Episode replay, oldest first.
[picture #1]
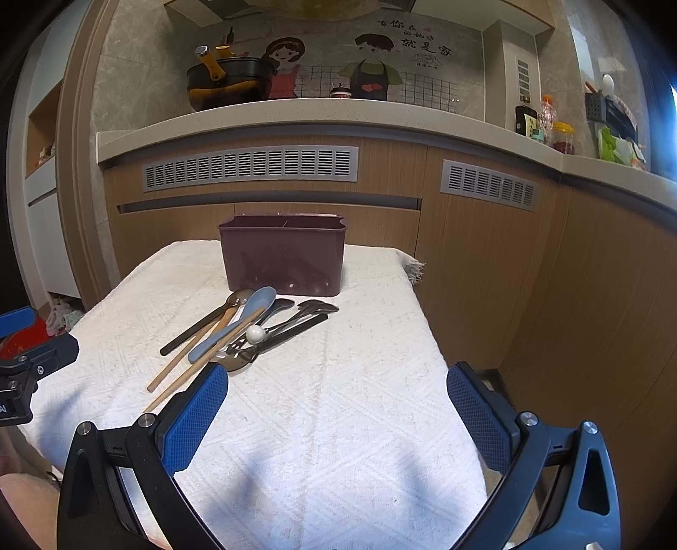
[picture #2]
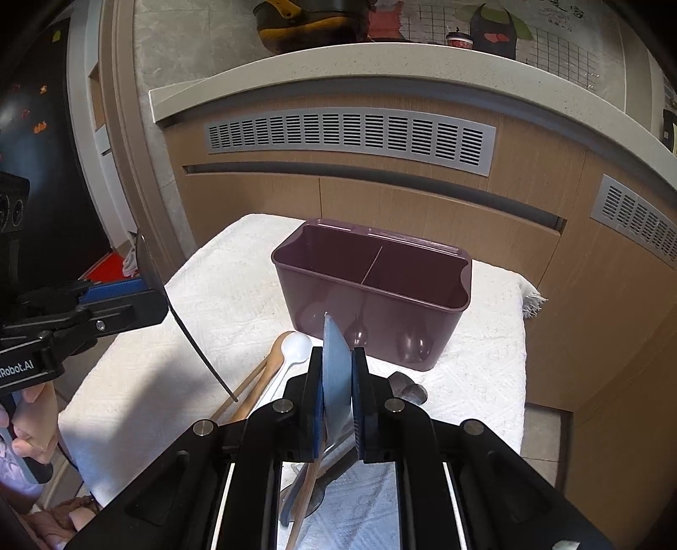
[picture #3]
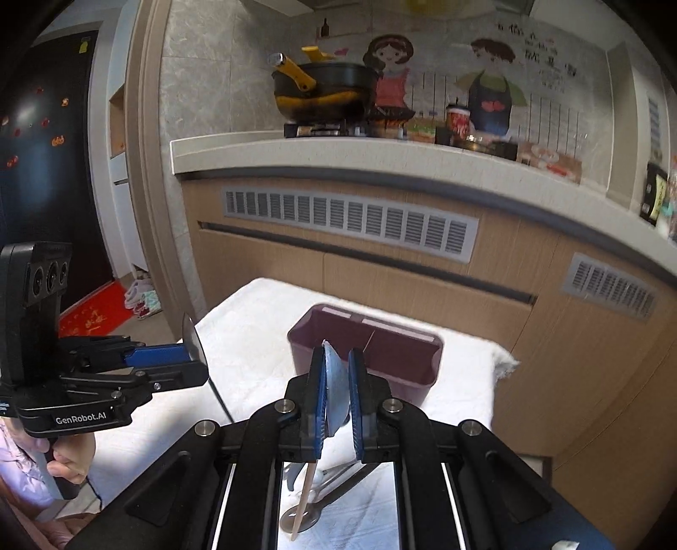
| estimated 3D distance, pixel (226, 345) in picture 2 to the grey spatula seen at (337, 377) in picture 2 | 246 mm. |
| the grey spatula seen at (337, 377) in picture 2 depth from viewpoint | 100 mm. |
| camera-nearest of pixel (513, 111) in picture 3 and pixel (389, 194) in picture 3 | Pixel (389, 194) in picture 3. |
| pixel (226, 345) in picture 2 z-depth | 300 mm. |
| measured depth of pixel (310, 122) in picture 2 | 383 mm. |
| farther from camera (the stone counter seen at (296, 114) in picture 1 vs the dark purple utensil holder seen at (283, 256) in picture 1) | The stone counter. |
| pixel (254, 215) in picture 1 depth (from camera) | 411 mm. |
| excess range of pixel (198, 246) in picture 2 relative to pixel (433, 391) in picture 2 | 554 mm. |
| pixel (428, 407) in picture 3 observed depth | 342 mm. |
